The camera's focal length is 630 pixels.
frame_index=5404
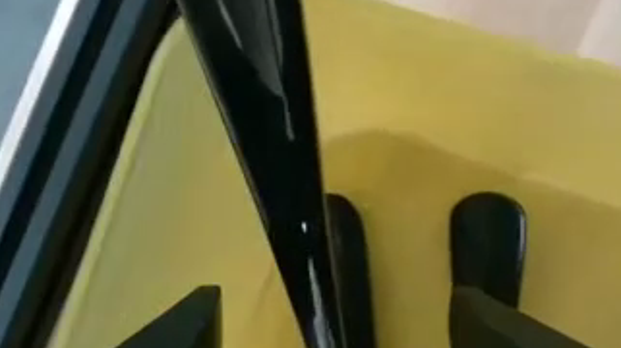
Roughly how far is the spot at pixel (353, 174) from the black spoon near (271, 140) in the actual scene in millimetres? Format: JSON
{"answer_mm": 64}
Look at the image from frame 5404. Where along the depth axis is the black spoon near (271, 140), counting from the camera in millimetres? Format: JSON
{"answer_mm": 92}
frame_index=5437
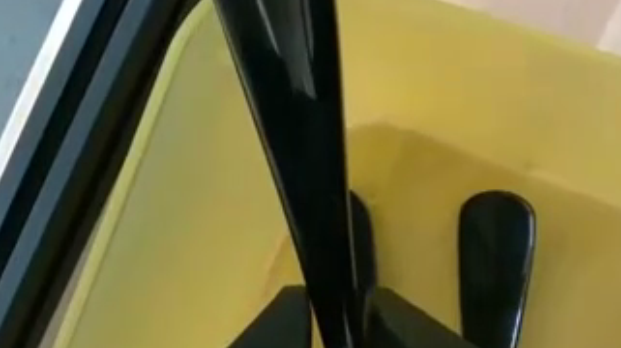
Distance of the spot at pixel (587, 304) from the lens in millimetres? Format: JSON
{"answer_mm": 138}
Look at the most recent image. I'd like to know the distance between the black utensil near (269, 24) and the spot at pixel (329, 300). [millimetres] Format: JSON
{"answer_mm": 42}
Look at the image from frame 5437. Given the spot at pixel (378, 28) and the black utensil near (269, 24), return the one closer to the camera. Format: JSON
{"answer": "black utensil near (269, 24)"}
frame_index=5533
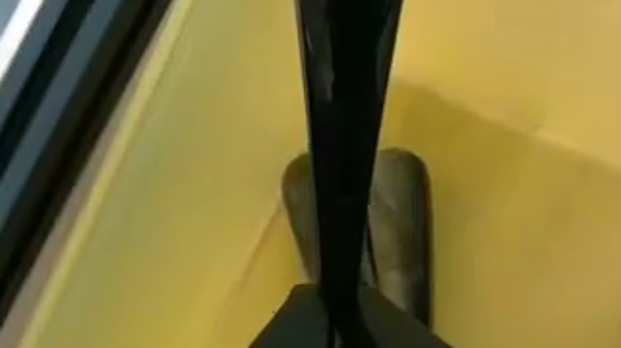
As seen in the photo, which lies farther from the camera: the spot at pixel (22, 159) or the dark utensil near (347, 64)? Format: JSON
{"answer": "spot at pixel (22, 159)"}
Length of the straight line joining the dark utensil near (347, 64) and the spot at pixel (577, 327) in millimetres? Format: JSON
{"answer_mm": 96}
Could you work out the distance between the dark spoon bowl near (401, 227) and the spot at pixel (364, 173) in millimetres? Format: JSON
{"answer_mm": 60}
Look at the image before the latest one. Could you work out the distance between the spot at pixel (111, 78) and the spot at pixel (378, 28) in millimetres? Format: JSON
{"answer_mm": 67}
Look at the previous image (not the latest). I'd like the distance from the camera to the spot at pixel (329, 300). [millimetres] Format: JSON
{"answer_mm": 95}
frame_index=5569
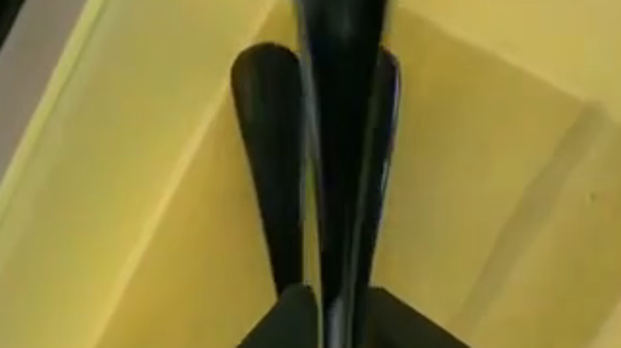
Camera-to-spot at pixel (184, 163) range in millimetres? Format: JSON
{"answer_mm": 158}
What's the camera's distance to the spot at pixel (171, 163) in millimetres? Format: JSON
{"answer_mm": 159}
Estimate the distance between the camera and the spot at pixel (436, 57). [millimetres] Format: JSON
{"answer_mm": 153}
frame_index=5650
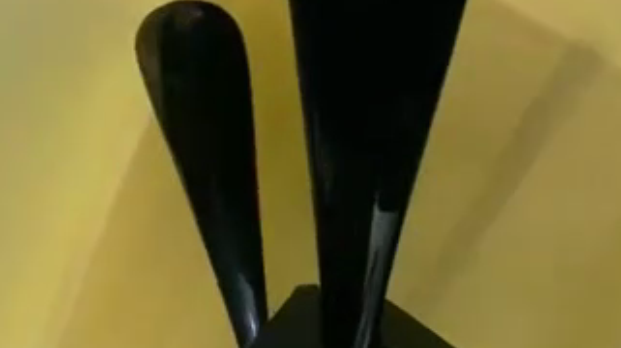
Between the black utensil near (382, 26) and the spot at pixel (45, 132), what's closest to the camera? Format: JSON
{"answer": "black utensil near (382, 26)"}
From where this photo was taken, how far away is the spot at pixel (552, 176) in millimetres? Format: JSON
{"answer_mm": 122}
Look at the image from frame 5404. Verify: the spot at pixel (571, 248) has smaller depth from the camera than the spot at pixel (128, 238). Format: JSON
{"answer": true}
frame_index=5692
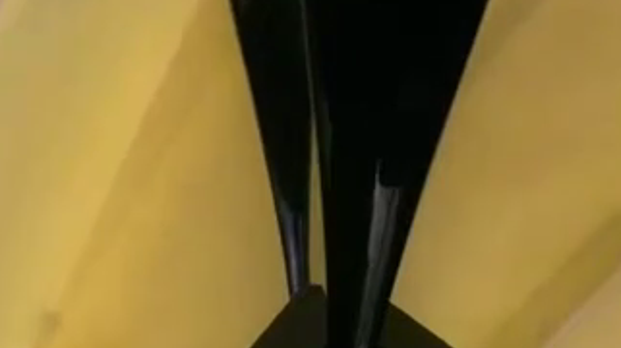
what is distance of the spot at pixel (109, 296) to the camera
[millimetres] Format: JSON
{"answer_mm": 151}
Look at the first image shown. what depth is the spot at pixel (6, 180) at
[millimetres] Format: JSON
{"answer_mm": 161}
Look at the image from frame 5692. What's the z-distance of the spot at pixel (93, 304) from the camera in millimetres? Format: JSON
{"answer_mm": 153}
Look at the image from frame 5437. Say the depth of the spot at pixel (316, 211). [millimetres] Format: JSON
{"answer_mm": 93}
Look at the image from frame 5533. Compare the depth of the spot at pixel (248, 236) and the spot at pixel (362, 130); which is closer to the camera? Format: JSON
{"answer": "spot at pixel (362, 130)"}
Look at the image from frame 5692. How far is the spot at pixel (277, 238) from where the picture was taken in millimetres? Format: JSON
{"answer_mm": 143}
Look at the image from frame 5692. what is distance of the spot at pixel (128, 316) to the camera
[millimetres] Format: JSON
{"answer_mm": 154}
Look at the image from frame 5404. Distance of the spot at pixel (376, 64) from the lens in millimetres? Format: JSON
{"answer_mm": 156}
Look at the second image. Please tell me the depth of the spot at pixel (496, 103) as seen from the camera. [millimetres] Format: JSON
{"answer_mm": 148}
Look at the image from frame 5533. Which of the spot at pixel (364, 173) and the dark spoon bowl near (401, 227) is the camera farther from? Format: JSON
{"answer": "dark spoon bowl near (401, 227)"}
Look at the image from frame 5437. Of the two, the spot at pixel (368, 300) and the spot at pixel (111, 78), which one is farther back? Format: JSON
{"answer": "spot at pixel (111, 78)"}
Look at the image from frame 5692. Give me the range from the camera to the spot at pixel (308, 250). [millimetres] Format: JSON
{"answer_mm": 138}
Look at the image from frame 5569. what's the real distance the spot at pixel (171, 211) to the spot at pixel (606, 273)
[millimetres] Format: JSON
{"answer_mm": 108}
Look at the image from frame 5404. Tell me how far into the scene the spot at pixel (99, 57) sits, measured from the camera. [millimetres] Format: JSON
{"answer_mm": 158}
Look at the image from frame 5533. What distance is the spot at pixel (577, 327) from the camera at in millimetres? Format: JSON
{"answer_mm": 137}
